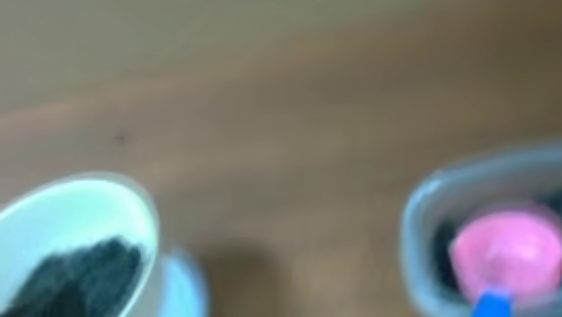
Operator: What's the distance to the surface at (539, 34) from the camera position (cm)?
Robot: 65.6 cm
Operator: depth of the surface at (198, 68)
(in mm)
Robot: 799 mm
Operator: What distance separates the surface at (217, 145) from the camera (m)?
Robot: 0.707 m
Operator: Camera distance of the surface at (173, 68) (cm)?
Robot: 81.3 cm
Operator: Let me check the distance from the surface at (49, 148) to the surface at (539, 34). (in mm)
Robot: 533 mm
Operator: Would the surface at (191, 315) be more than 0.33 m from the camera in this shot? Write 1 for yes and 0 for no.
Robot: 1
